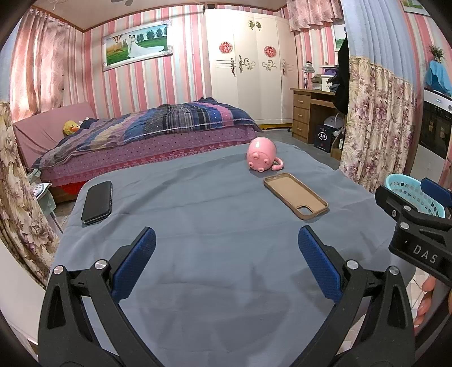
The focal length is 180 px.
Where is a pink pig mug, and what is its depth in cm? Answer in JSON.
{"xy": [261, 154], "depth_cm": 41.8}
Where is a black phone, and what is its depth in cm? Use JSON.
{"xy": [98, 201], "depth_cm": 33.4}
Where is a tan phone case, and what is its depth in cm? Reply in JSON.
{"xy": [291, 190], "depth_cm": 35.5}
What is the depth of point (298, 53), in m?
2.285
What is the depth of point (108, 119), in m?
2.464
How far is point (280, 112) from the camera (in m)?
2.764
